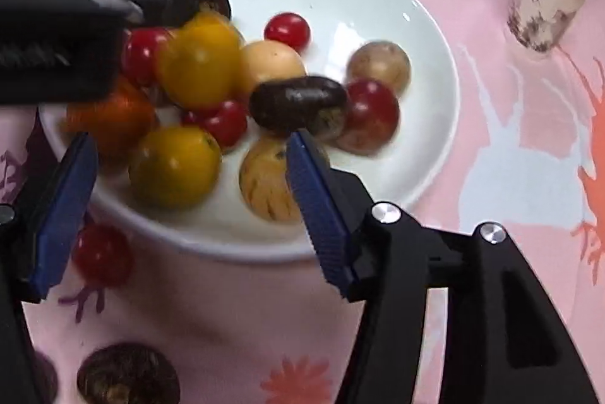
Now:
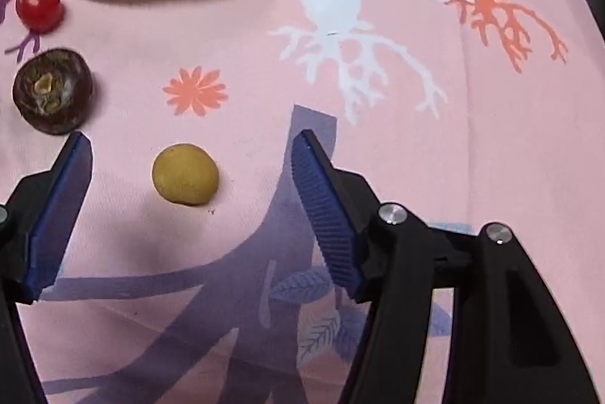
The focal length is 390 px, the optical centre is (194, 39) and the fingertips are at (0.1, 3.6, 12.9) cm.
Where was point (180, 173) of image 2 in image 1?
out of view
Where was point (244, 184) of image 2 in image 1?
out of view
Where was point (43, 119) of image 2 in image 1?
out of view
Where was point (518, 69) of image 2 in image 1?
out of view
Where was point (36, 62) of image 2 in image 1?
[109, 365]
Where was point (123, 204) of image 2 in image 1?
out of view
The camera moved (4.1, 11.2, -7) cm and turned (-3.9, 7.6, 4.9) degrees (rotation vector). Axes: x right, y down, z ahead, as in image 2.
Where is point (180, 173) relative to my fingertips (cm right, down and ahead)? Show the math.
Match in image 1: out of view, so can't triangulate
Depth ≈ 14.7 cm
Right of the camera ≈ -0.5 cm
Down from the camera ≈ 5.3 cm
Offset = (right, down, depth) − fingertips = (-0.5, 5.3, 14.7) − (0.1, 3.6, 12.9) = (-0.6, 1.7, 1.8) cm
Between the fingers? no
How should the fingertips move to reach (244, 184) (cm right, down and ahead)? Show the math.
Match in image 1: out of view, so can't triangulate
Depth ≈ 16.3 cm
Right of the camera ≈ 2.2 cm
Down from the camera ≈ 6.4 cm
Offset = (right, down, depth) − fingertips = (2.2, 6.4, 16.3) − (0.1, 3.6, 12.9) = (2.1, 2.8, 3.4) cm
Between the fingers? no
